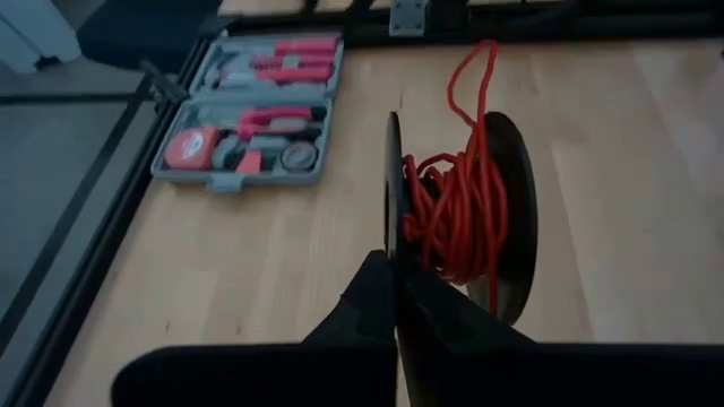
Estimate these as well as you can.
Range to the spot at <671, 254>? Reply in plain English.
Measured from the camera, the spot at <671, 254> is 0.334 metres away.
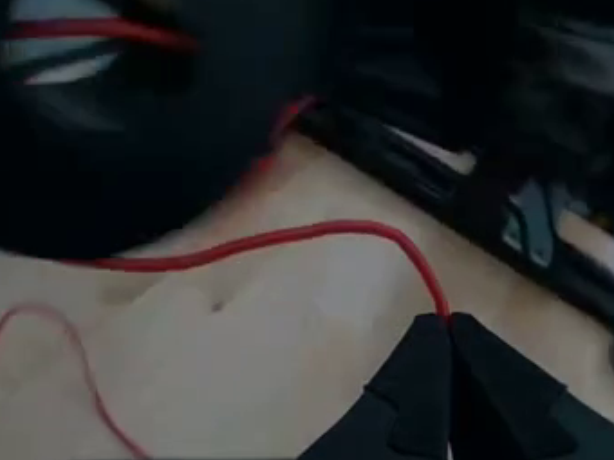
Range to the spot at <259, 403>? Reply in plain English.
Measured from the camera, the spot at <259, 403> is 0.343 metres away.
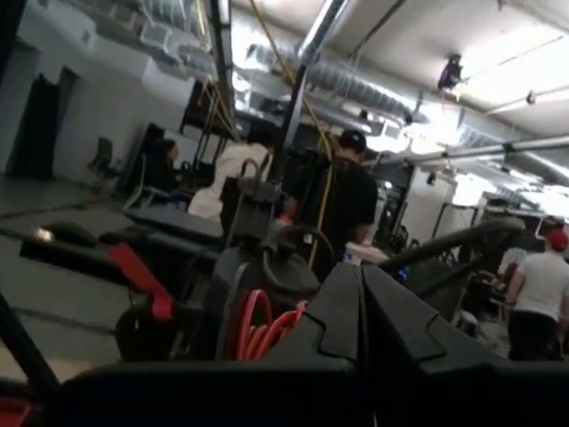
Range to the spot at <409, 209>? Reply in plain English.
Measured from the camera, the spot at <409, 209> is 5.127 metres away.
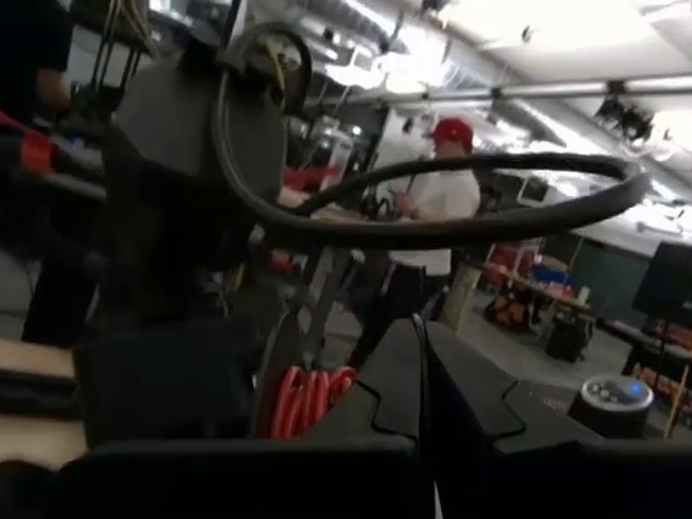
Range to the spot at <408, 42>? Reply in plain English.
Measured from the camera, the spot at <408, 42> is 4.578 metres away.
